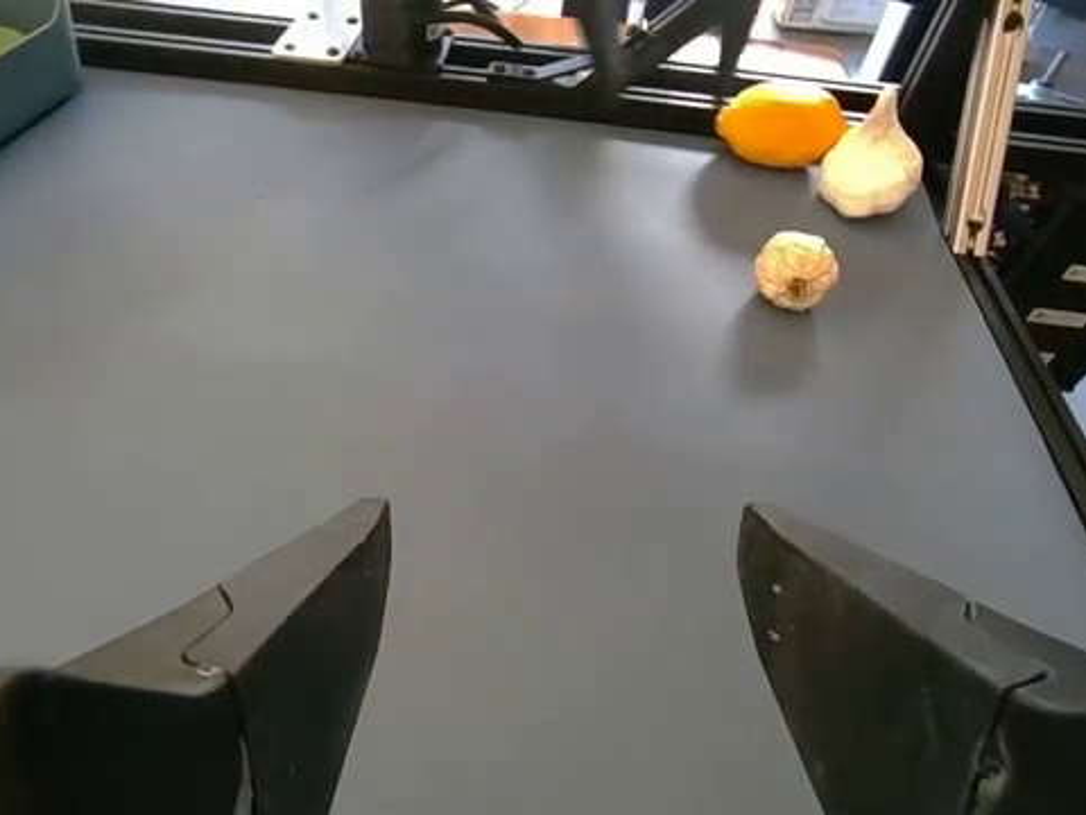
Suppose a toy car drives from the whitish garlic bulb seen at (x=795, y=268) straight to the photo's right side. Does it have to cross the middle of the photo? no
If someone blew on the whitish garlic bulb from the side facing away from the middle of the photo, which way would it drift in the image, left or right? left
